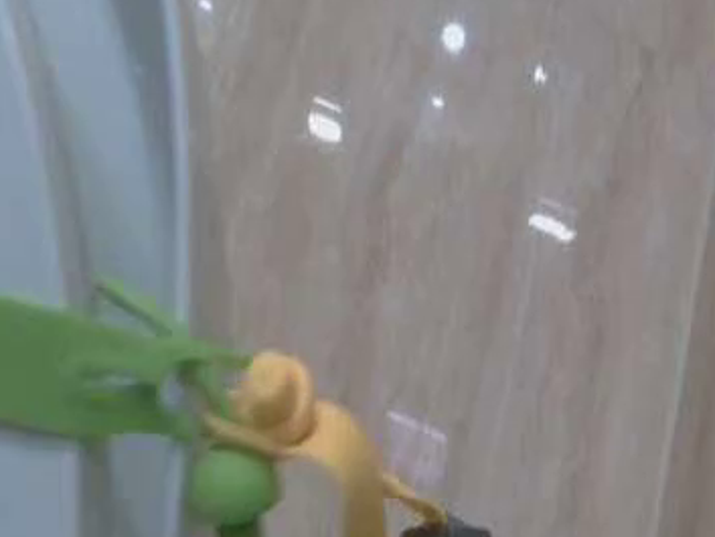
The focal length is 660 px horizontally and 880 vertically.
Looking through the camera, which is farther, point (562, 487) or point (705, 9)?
point (705, 9)

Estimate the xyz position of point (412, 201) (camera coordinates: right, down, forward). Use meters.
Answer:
(0.053, -0.047, 0.625)

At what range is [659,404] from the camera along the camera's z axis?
591mm

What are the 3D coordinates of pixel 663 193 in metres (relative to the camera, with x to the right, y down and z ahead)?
(0.299, -0.056, 0.623)

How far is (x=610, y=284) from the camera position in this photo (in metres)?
0.610

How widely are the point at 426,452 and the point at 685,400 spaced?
9.64 inches

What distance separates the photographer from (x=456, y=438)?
0.592 metres

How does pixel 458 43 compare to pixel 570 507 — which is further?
pixel 458 43

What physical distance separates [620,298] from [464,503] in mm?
209

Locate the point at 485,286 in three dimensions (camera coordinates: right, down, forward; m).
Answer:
(0.121, 0.013, 0.612)

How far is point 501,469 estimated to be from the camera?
586 millimetres

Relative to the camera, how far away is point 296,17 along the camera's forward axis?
2.133 feet

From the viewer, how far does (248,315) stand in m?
0.613

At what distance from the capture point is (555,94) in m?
0.639

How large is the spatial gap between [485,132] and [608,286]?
0.162 metres

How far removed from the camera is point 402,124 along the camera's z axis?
635 mm

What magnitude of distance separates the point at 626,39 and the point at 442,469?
0.367 meters

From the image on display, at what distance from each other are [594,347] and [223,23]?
41.8cm

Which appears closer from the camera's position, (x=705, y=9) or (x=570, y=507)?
(x=570, y=507)

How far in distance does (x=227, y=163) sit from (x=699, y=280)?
17.94 inches

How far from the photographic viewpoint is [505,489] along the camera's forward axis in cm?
58.3
